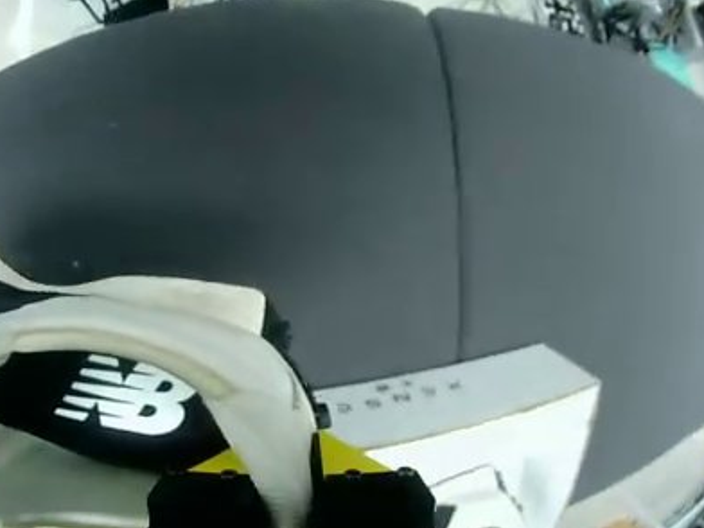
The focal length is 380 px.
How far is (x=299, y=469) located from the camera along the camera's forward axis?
3.33 inches

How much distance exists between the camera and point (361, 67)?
1.044 feet

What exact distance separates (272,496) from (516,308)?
1.186 ft

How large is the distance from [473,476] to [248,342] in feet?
0.937

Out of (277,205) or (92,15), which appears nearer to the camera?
(277,205)

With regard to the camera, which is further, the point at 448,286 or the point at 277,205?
the point at 448,286

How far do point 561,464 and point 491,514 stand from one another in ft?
0.293

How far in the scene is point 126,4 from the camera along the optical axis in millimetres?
763

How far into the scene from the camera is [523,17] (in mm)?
1081

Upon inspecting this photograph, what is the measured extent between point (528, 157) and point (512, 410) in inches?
9.77

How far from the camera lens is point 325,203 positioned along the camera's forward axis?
13.06 inches

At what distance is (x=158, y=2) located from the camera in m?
0.780

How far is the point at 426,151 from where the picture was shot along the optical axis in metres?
0.340

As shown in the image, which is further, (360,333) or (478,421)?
(360,333)

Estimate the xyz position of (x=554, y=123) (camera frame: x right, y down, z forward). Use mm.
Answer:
(228, -157, 358)

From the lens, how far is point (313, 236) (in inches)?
13.15

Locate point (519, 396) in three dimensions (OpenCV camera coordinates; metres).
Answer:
(0.155, 0.114, 0.304)

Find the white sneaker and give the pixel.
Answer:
(79,372)
